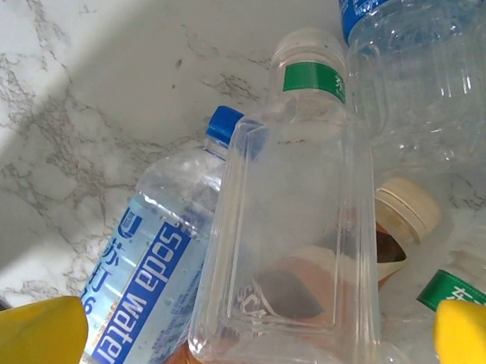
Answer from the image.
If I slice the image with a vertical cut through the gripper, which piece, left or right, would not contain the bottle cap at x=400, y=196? Left
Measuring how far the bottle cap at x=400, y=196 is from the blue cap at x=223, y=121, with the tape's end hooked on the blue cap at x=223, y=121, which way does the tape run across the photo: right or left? Right
